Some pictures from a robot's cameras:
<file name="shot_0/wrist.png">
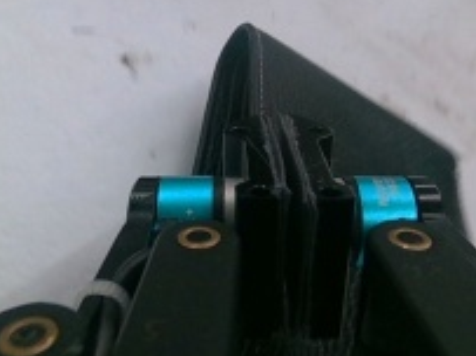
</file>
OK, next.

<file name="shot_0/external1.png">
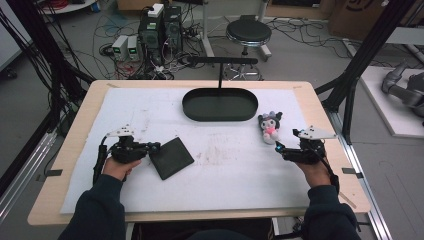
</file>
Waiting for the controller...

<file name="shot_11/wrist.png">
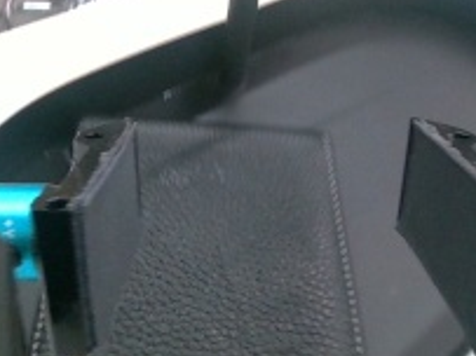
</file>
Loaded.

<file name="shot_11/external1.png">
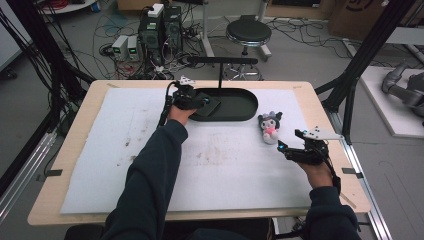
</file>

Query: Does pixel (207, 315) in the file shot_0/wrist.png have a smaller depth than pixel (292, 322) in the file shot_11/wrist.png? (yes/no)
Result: Yes
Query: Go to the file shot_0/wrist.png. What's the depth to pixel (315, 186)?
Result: 8.7 centimeters
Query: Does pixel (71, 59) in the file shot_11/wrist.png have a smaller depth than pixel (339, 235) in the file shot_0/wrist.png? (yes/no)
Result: No
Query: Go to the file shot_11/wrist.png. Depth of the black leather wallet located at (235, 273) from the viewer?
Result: 16.4 centimeters
